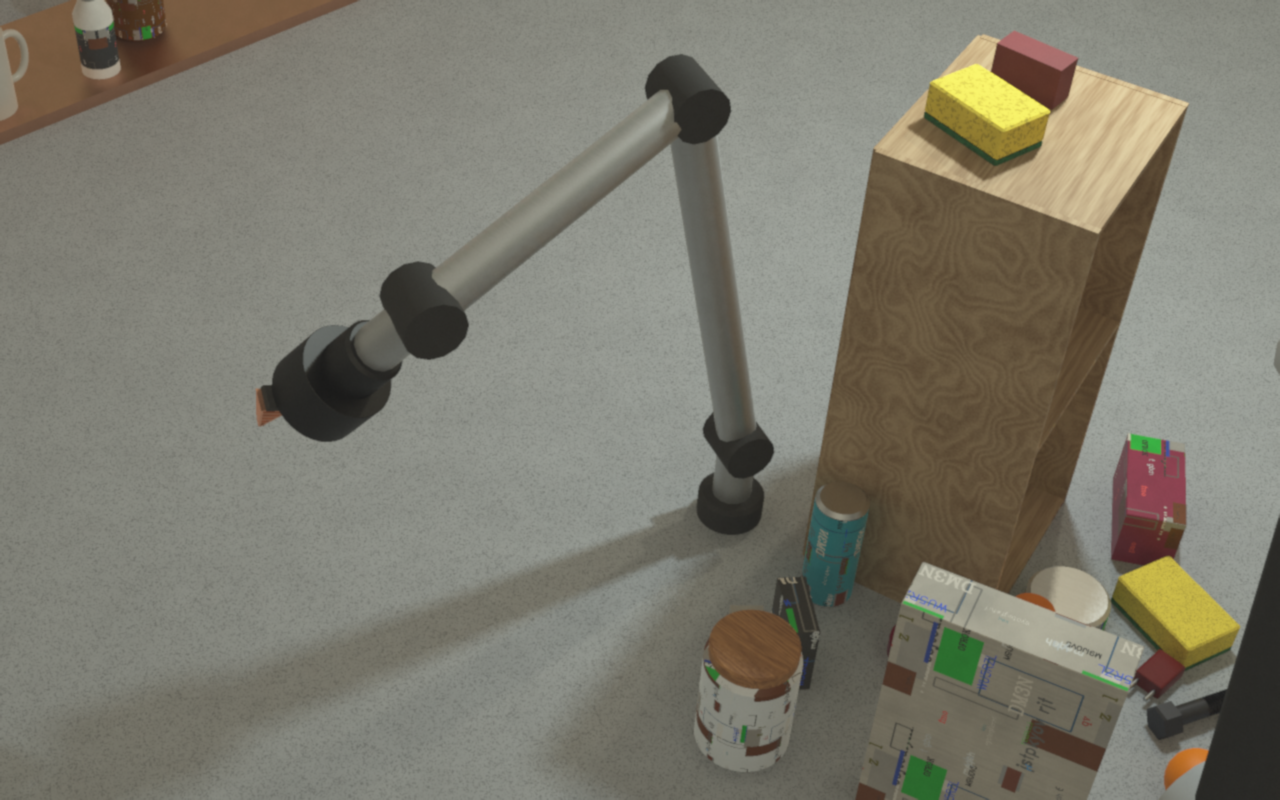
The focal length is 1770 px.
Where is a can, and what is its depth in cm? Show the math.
Pixel: (835, 542)
Edge pixels: (808, 539), (860, 549)
Apparent size = √((860 − 808)² + (549 − 539)²) = 53 px
Real size ≈ 5.2 cm
Depth = focal length × real size / apparent size = 1770 × 5.2 / 53 = 173.7 cm
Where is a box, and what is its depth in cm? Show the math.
Pixel: (1148, 500)
Edge pixels: (1148, 563), (1151, 437)
Apparent size = √((1151 − 1148)² + (563 − 437)²) = 126 px
Real size ≈ 14.0 cm
Depth = focal length × real size / apparent size = 1770 × 14.0 / 126 = 196.7 cm
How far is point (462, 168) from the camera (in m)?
2.320
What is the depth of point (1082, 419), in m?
1.840
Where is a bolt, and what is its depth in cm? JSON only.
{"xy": [1182, 714], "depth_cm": 168.3}
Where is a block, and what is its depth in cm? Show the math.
Pixel: (1034, 68)
Edge pixels: (995, 54), (1070, 86)
Apparent size = √((1070 − 995)² + (86 − 54)²) = 82 px
Real size ≈ 7.2 cm
Depth = focal length × real size / apparent size = 1770 × 7.2 / 82 = 155.4 cm
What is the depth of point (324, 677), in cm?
168.7
